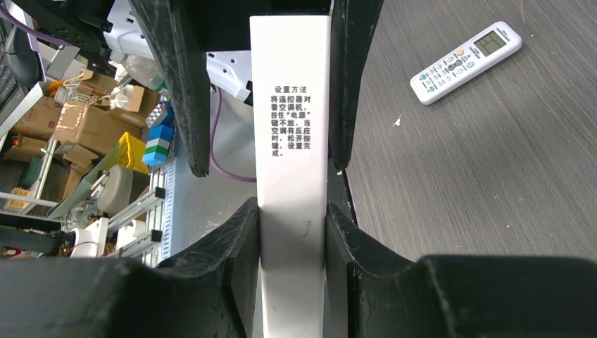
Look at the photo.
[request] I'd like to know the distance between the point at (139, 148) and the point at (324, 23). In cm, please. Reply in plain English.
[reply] distance from the point at (139, 148) to the point at (324, 23) is roughly 290.7 centimeters
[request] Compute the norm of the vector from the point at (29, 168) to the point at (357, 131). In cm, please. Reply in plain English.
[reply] The Euclidean distance from the point at (29, 168) to the point at (357, 131) measures 422.3 centimeters.
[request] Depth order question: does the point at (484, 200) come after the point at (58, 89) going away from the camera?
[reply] no
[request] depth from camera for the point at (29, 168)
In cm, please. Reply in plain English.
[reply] The point at (29, 168) lies at roughly 335.4 centimeters from the camera.
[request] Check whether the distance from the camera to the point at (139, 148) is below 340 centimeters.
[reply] yes
